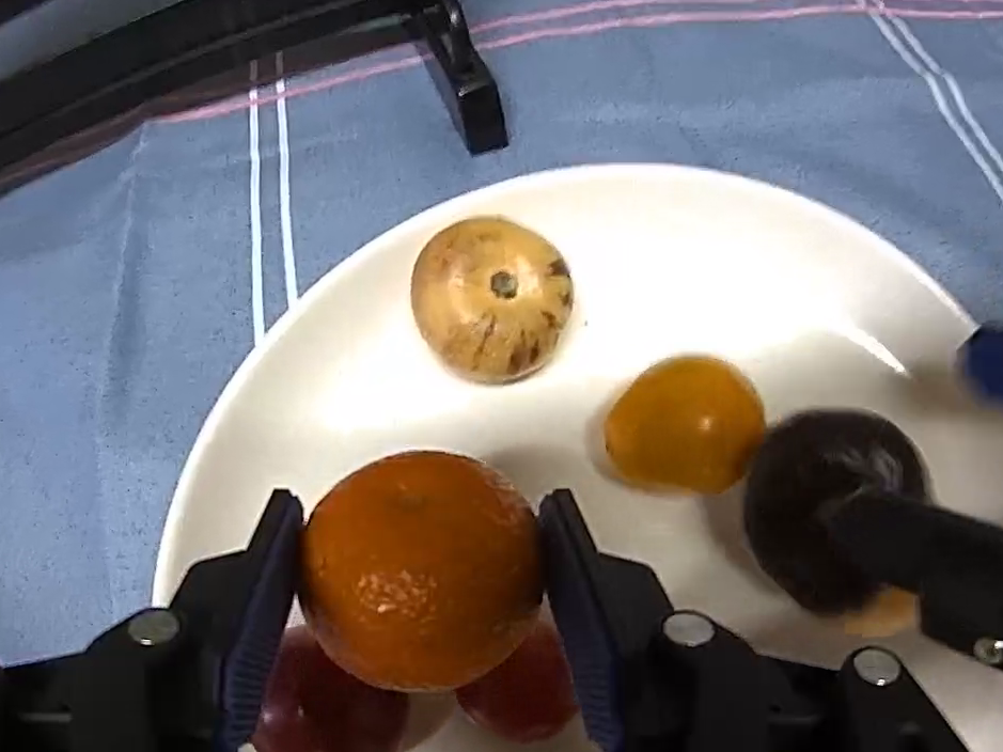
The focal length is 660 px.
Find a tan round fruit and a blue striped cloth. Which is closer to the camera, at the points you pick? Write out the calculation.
Tan round fruit: pixel (490, 316), depth ≈ 17.2 cm
Blue striped cloth: pixel (739, 12), depth ≈ 25.4 cm
Depths: 17.2 < 25.4
Closer to the camera: tan round fruit
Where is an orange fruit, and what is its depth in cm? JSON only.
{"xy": [686, 423], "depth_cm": 14.8}
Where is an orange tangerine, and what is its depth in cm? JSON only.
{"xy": [424, 567], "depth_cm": 9.9}
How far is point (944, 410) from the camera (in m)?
0.15
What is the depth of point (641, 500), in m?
0.17
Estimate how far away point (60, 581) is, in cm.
18.4
